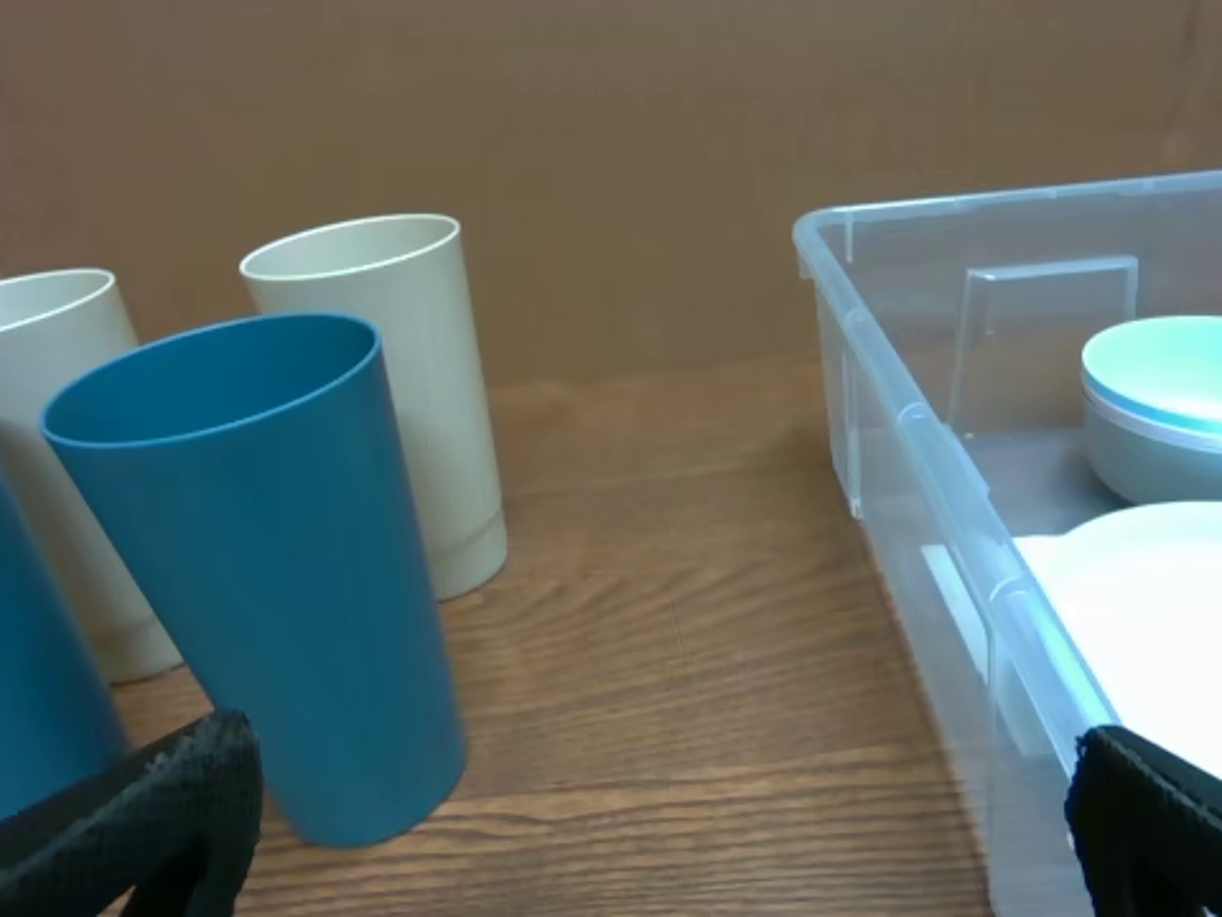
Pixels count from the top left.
### Okay, and how long is the blue cup located at x=220, y=434? Measure in cm. No need to be exact. Answer in JSON.
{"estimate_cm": 18}

### How much jaw opening does the blue cup located at x=220, y=434 require? Measure in cm. No need to be exact. Answer in JSON.
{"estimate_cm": 8}

### closer one? the container located at x=971, y=284 / the blue cup located at x=220, y=434
Answer in JSON.
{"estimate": "blue cup"}

